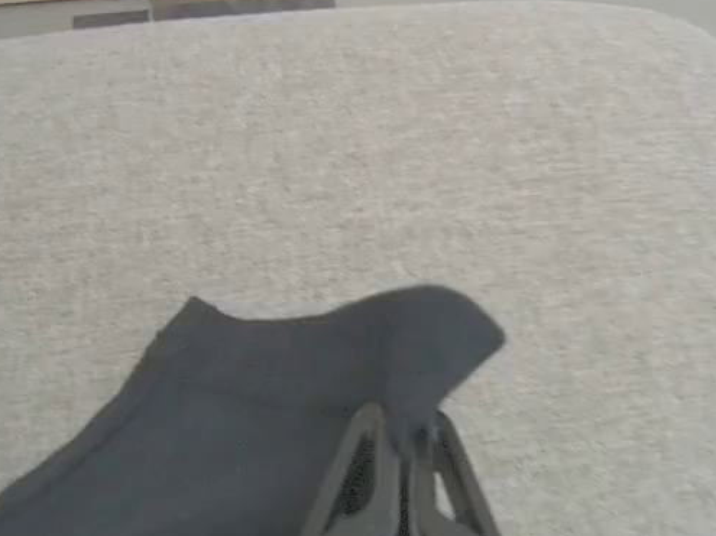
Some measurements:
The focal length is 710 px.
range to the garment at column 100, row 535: 0.140 m.
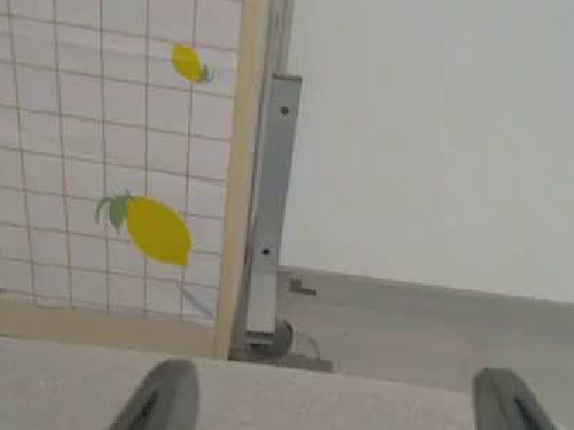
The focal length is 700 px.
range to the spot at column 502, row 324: 1.122 m.
